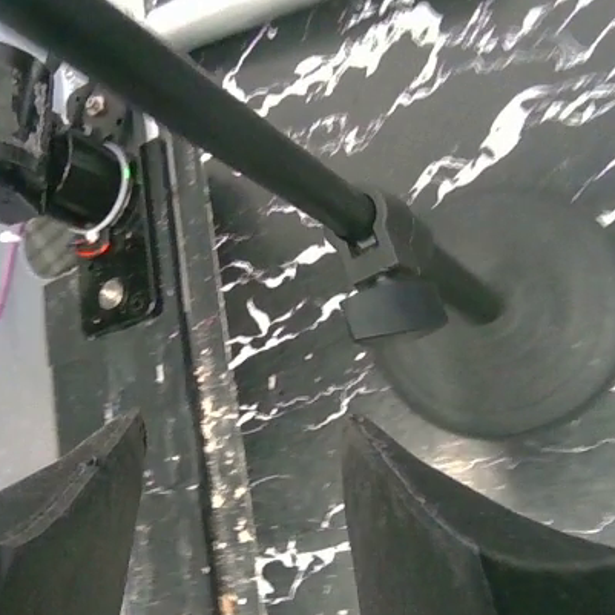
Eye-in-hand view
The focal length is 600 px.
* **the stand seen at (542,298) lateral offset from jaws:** 13 cm right
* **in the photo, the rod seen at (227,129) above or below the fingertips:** above
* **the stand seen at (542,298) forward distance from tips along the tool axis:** 10 cm
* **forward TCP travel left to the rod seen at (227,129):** 2 cm
